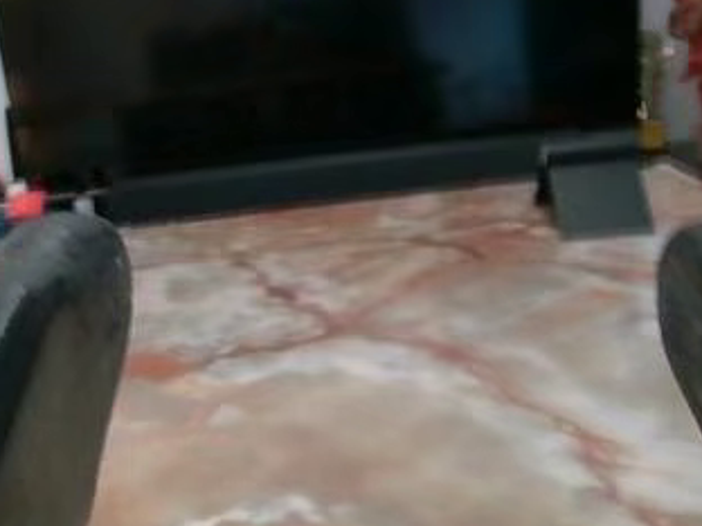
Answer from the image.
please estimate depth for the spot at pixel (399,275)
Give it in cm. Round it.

63 centimeters.

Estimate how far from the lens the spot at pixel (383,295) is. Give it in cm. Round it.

60 centimeters.

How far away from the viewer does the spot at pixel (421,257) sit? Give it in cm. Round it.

67 centimeters.

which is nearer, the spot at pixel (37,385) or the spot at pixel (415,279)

The spot at pixel (37,385).

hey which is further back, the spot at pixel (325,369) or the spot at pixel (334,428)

The spot at pixel (325,369).

